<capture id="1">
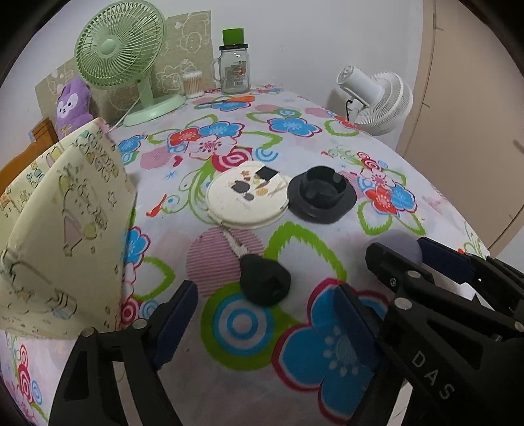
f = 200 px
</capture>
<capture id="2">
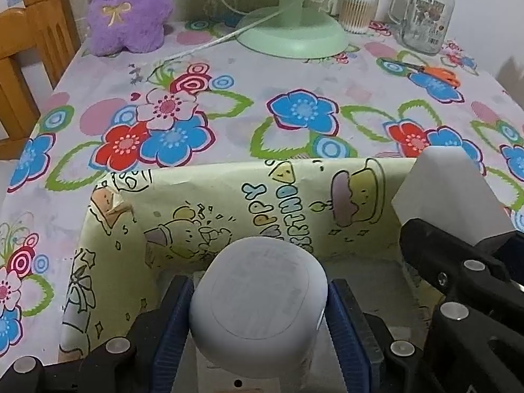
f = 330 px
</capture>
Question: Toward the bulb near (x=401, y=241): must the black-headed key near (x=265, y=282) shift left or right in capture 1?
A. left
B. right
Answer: B

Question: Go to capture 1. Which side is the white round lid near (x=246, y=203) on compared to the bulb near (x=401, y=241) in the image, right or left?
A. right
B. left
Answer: B

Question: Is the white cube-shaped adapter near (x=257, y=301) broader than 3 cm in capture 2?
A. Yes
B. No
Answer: A

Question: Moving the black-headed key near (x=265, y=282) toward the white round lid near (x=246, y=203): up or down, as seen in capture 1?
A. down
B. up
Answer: B

